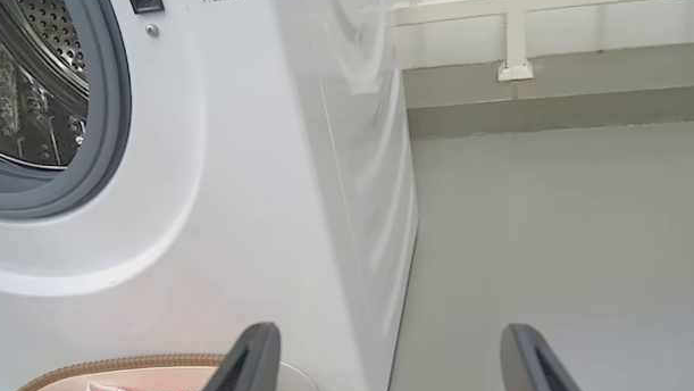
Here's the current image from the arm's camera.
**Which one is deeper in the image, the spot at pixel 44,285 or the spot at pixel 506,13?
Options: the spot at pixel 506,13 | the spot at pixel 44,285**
the spot at pixel 506,13

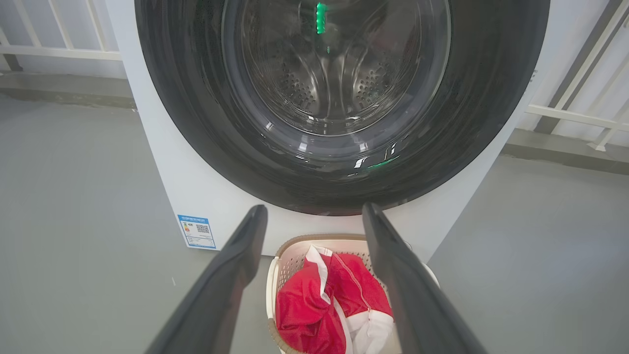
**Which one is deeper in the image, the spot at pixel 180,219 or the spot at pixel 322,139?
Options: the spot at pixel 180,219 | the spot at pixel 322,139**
the spot at pixel 180,219

